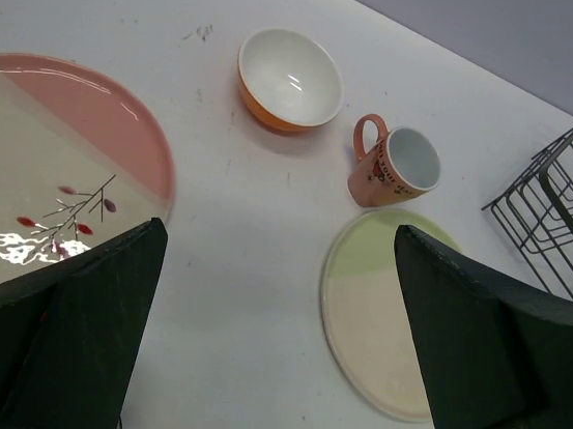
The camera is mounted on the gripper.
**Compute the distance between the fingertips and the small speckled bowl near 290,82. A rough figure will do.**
approx. 328 mm

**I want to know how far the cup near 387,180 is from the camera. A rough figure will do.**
approx. 387 mm

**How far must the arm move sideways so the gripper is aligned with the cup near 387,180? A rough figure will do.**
right 91 mm

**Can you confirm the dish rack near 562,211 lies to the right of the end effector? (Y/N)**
Y

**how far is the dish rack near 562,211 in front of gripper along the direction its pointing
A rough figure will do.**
approx. 171 mm

